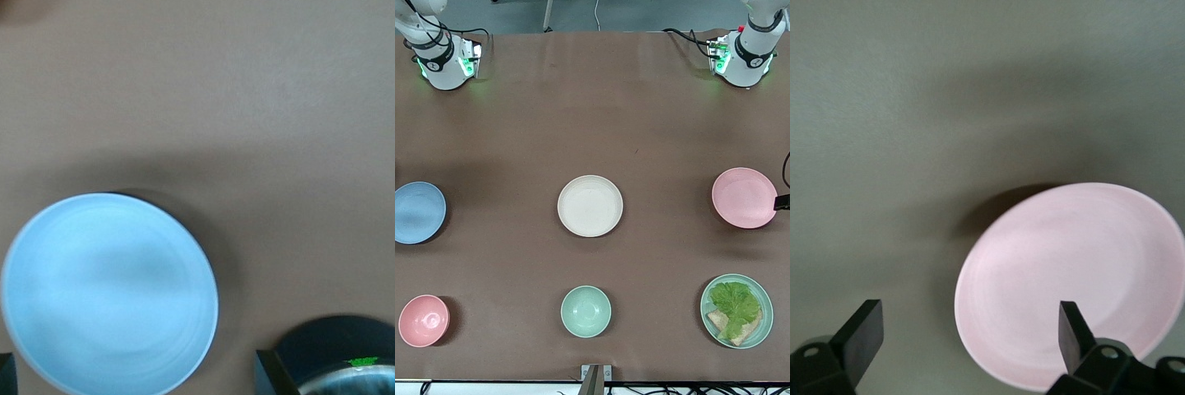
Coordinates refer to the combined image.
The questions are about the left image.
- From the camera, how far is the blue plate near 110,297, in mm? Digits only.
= 388
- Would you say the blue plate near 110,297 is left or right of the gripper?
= left
